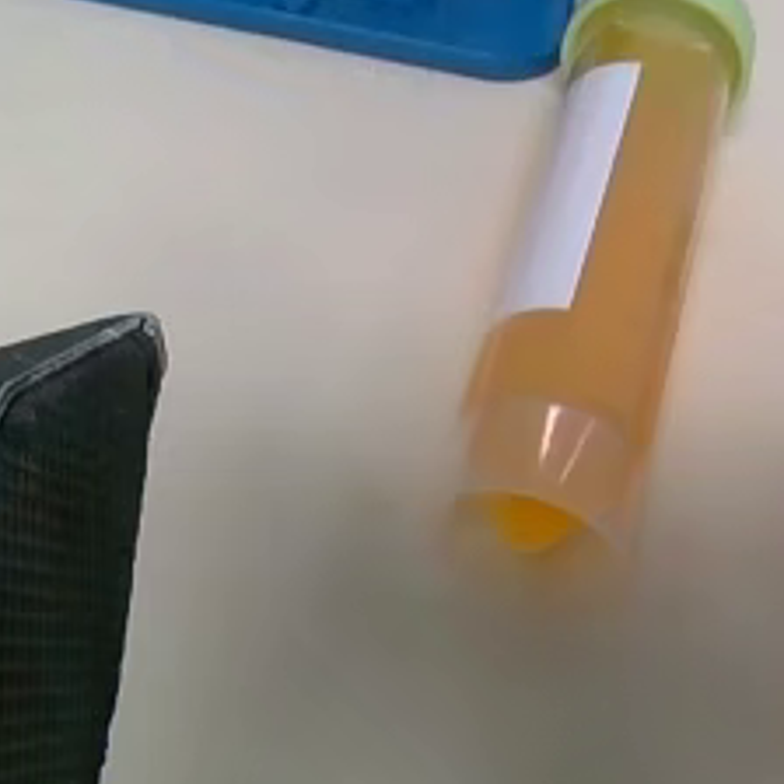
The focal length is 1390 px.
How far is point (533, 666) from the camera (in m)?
0.181
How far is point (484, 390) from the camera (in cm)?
18.8
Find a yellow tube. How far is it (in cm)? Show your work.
Pixel: (589, 288)
Edge pixels: (521, 236), (687, 279)
Span in pixels = √((687 − 521)² + (279 − 236)²) = 171 px
Actual span ≈ 2.5 cm
Distance = focal length × actual span ÷ span in pixels = 1390 × 2.5 ÷ 171 = 20.3 cm
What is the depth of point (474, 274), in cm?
22.4
